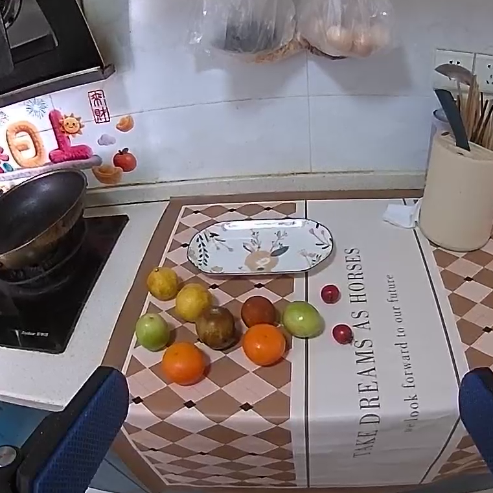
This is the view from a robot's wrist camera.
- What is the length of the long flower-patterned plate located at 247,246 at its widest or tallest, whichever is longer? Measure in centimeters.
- Approximately 28.1 centimeters.
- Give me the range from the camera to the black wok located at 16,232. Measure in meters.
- The black wok located at 16,232 sits about 0.763 meters away.
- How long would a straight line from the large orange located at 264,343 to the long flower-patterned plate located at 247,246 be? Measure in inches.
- Estimated: 10.5 inches.
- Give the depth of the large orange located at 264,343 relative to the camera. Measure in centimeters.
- Roughly 56.7 centimeters.
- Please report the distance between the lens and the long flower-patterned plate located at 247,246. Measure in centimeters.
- Roughly 78.5 centimeters from the viewpoint.
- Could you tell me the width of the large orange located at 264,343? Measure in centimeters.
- Around 6.5 centimeters across.
